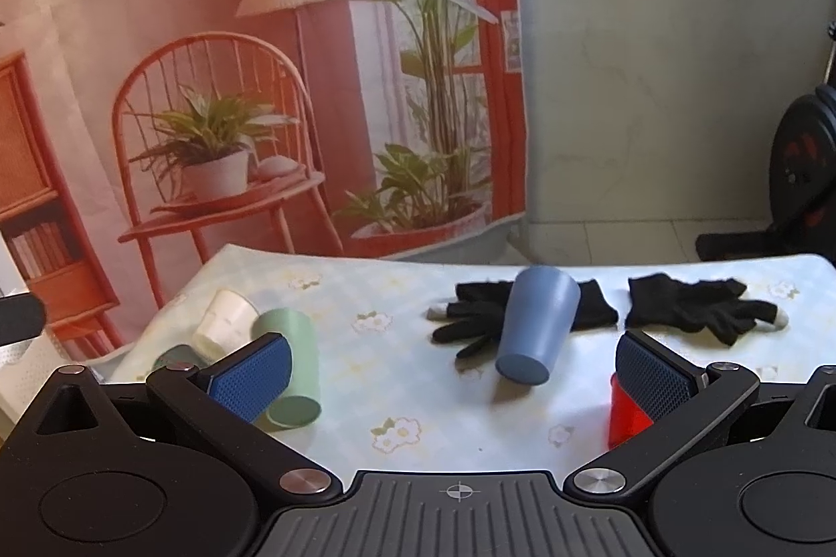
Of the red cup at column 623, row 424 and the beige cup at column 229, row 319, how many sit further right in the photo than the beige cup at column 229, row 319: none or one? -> one
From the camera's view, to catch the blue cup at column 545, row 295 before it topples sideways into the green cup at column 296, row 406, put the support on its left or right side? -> left
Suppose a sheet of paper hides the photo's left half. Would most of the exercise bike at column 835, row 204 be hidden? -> no
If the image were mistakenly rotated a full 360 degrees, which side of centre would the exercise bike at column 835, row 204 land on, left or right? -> right
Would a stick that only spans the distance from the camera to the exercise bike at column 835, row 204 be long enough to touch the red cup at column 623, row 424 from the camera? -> yes
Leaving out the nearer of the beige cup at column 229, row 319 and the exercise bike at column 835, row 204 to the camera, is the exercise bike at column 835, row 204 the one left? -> yes
